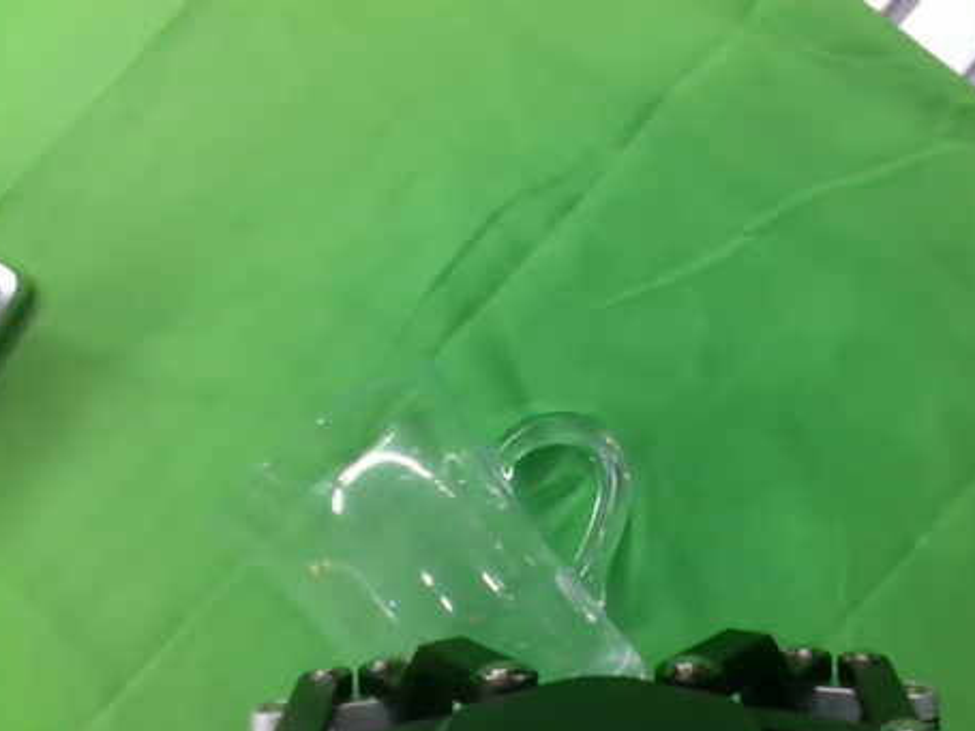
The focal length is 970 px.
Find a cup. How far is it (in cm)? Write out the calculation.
Position in the image: (395, 536)
Edge pixels: (240, 498), (619, 536)
Apparent size = √((619 - 240)² + (536 - 498)²) = 381 px
Physical size ≈ 14.7 cm
Depth = focal length · physical size / apparent size = 970 · 14.7 / 381 = 37.4 cm
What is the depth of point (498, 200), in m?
0.377
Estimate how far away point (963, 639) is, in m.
0.343
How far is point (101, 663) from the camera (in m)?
0.370
